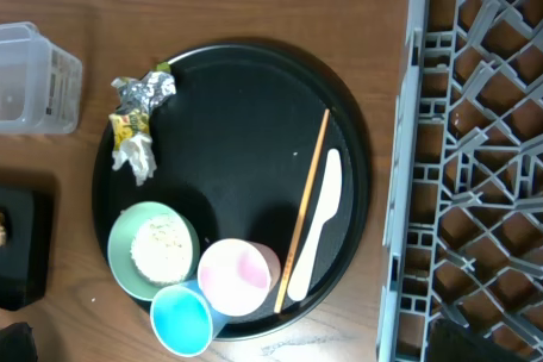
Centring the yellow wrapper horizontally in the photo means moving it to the right.
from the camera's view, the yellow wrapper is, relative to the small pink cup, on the left.
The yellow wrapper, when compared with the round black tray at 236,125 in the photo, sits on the left.
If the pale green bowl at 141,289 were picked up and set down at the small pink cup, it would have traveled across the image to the right.
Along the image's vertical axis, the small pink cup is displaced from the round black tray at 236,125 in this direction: down.
